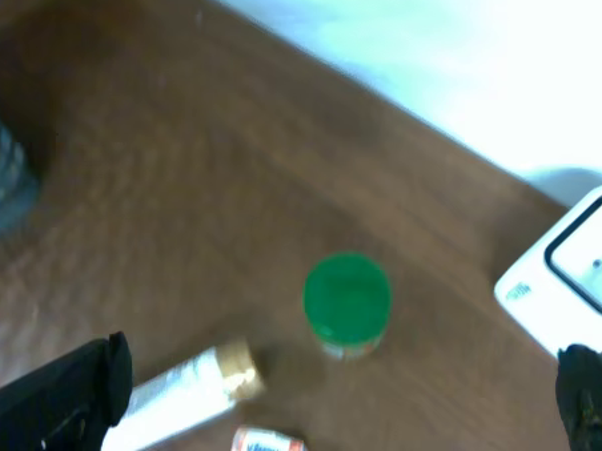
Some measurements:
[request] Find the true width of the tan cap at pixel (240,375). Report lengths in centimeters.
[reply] 2.5
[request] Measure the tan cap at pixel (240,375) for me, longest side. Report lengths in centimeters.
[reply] 4.6
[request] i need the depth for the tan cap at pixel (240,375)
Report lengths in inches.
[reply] 13.0
